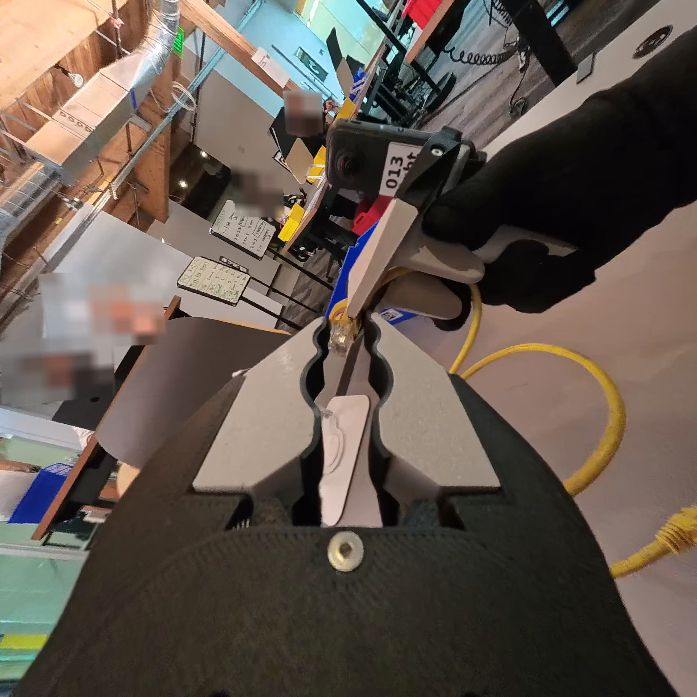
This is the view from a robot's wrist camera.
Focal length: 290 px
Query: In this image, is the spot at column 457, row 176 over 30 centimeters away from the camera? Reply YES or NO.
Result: NO
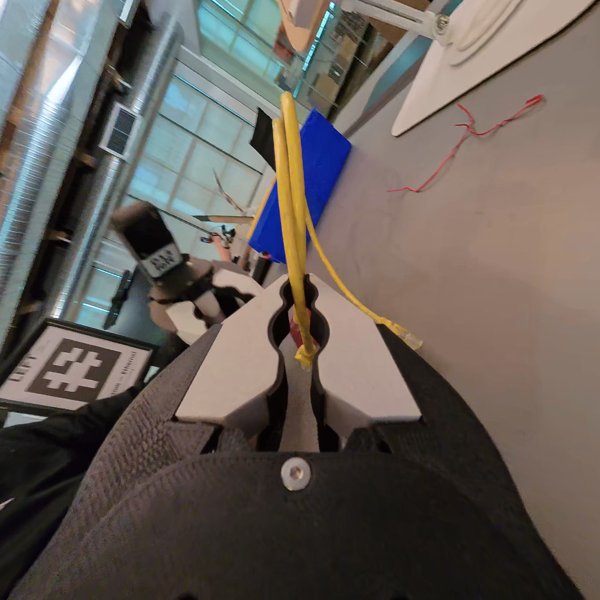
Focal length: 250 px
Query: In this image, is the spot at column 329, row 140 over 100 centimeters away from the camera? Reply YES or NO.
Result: NO
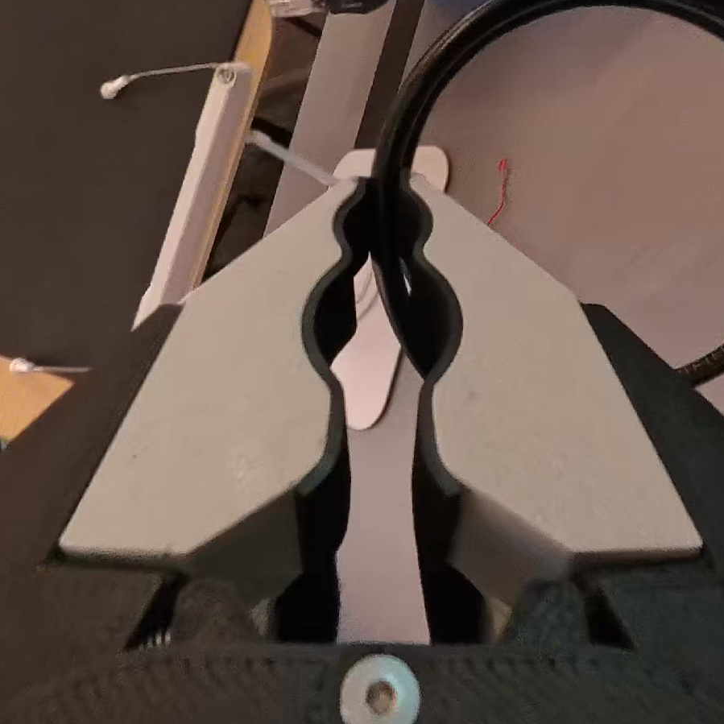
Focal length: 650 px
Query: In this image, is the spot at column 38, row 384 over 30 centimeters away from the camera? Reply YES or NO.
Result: YES
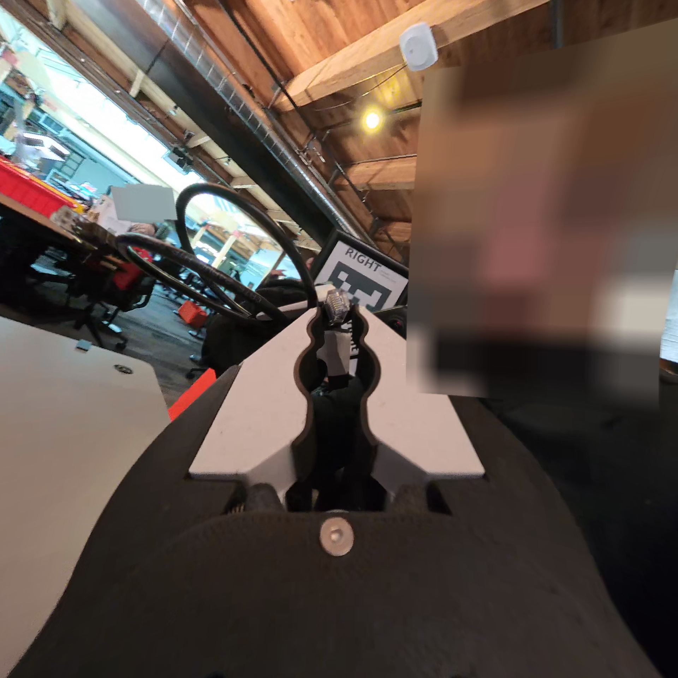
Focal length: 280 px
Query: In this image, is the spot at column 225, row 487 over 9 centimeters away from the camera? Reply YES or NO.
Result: NO
